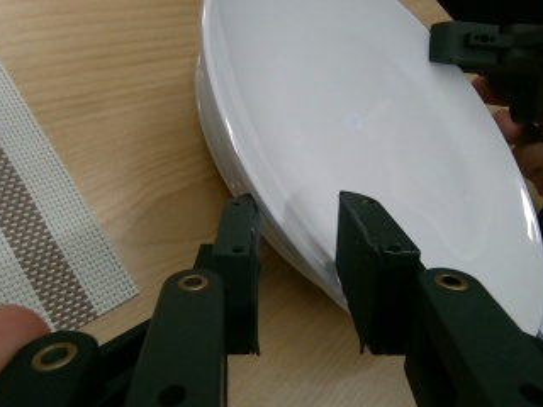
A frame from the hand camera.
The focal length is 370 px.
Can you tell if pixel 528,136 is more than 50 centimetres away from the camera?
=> no
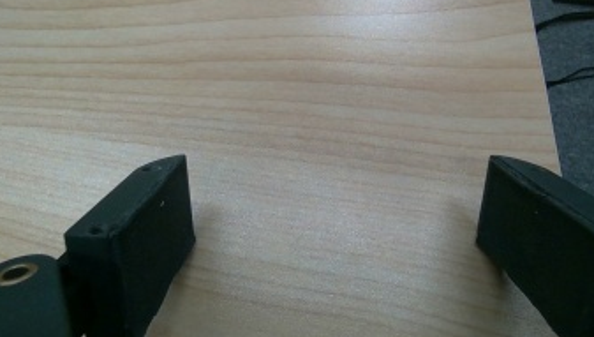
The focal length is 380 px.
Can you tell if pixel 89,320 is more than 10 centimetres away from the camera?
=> no
